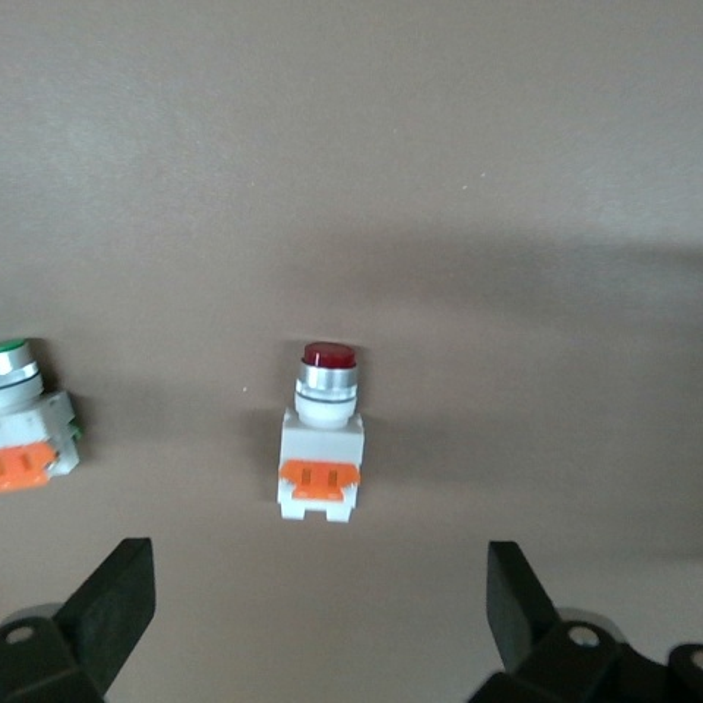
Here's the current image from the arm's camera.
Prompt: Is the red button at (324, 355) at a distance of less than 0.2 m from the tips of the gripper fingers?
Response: yes

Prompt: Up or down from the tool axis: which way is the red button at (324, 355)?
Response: up

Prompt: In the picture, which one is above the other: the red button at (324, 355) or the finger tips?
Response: the red button at (324, 355)

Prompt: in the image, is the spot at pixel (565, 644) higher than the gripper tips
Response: no

